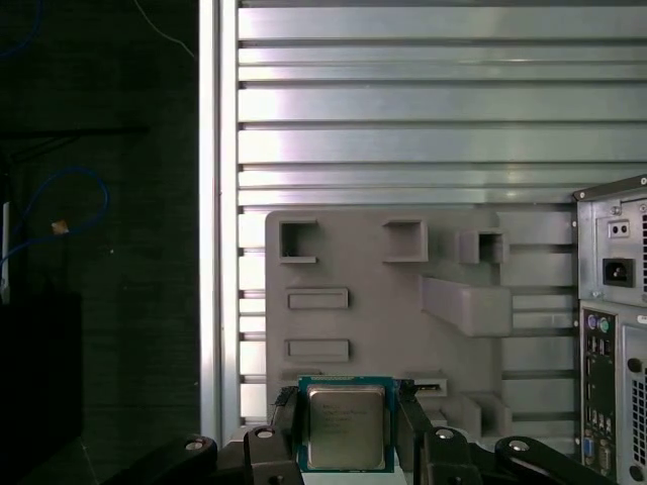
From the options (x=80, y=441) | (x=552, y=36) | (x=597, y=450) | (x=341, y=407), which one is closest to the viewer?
(x=341, y=407)

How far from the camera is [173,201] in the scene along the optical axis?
1.23 m

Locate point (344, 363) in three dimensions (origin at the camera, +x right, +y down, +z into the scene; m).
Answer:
(0.021, 0.107, 0.371)

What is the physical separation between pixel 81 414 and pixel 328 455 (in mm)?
1365

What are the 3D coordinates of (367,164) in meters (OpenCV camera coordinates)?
(0.043, -0.080, 0.383)

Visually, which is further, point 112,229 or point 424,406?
point 112,229

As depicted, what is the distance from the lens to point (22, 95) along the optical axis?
48.80 inches

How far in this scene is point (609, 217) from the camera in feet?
1.15

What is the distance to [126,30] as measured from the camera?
123.6cm

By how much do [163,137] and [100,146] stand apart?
7.86 inches

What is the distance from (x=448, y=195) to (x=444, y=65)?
0.13 meters

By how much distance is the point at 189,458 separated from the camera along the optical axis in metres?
0.10

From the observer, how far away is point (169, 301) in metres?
1.22

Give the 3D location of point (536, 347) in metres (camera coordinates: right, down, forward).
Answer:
(0.204, 0.094, 0.378)

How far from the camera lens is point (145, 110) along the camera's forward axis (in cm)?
123.2

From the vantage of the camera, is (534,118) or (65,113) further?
(65,113)

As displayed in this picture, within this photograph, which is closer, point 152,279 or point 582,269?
point 582,269

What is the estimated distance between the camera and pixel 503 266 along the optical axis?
0.38m

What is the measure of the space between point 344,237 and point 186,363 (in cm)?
101.7

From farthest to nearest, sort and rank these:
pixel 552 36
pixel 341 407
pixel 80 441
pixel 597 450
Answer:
pixel 80 441 → pixel 552 36 → pixel 597 450 → pixel 341 407

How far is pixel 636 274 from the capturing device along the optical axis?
1.048 ft

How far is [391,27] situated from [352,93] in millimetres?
74

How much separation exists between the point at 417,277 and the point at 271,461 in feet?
0.97
